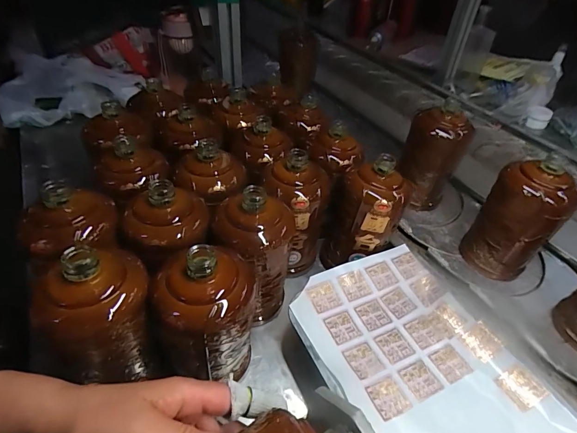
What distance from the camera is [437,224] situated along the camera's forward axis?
0.592 m

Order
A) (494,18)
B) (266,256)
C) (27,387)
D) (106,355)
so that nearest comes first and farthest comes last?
(27,387) < (106,355) < (266,256) < (494,18)

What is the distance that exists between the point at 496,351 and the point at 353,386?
16.7 centimetres

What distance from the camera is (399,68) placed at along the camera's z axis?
1.180 meters

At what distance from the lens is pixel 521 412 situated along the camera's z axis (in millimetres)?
345

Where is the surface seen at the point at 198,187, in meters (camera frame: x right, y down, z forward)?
(-0.110, -0.036, 0.432)

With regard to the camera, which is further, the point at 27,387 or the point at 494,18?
the point at 494,18

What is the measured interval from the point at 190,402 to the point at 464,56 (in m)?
1.171

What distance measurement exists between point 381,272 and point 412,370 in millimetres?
130

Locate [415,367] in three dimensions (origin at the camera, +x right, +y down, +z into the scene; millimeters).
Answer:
(136, 161, 375)

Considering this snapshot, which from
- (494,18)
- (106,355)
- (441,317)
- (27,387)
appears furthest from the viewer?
(494,18)

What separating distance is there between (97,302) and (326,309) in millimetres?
244

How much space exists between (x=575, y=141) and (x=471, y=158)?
301mm

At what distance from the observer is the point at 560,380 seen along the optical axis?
15.89 inches

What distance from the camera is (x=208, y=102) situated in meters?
0.614

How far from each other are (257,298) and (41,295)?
0.681ft

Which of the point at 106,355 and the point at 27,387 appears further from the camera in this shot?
the point at 106,355

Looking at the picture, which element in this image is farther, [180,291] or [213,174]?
[213,174]

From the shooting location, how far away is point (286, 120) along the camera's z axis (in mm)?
591

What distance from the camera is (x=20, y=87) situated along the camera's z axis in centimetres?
84.5

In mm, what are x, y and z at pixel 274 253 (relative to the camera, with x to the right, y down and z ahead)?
(-14, 39, 375)

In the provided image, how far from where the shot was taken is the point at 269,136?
0.495m

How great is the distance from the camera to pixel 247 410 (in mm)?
278
